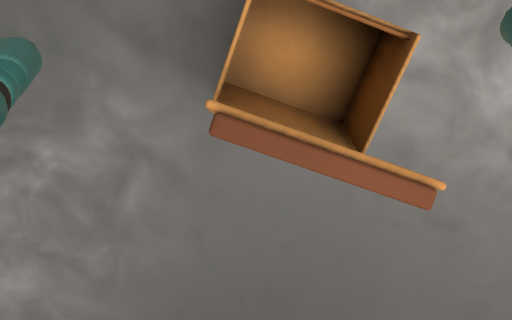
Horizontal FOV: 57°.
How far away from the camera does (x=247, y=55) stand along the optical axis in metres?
0.374

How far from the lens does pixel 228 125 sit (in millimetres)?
189

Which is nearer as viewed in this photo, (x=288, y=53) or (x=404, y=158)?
(x=288, y=53)

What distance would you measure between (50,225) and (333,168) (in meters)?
0.334

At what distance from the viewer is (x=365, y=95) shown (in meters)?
0.357

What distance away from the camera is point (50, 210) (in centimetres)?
43.1

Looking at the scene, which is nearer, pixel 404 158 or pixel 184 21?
pixel 184 21

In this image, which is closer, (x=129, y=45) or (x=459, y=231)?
(x=129, y=45)

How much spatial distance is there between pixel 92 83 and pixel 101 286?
7.92 inches

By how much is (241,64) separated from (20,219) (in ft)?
0.824

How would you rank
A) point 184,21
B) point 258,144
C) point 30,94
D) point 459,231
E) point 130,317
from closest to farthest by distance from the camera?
point 258,144, point 184,21, point 30,94, point 459,231, point 130,317

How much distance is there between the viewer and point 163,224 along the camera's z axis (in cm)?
43.5

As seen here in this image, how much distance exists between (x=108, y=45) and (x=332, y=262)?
10.88 inches

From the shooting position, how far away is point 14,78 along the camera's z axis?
0.135 m

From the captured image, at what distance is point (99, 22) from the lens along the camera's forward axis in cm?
37.0

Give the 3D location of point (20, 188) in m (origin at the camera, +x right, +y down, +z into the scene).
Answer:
(-0.212, 0.026, 0.424)

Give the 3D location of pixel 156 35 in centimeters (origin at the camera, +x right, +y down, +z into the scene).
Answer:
(-7.9, -9.8, 37.2)

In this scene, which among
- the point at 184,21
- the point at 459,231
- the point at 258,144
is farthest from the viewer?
the point at 459,231

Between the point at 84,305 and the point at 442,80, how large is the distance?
39.4 centimetres

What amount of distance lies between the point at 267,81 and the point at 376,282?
8.75 inches

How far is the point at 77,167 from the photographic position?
16.35 inches

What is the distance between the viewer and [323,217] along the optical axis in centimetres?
42.9

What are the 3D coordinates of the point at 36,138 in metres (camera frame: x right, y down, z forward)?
(-0.189, -0.019, 0.406)
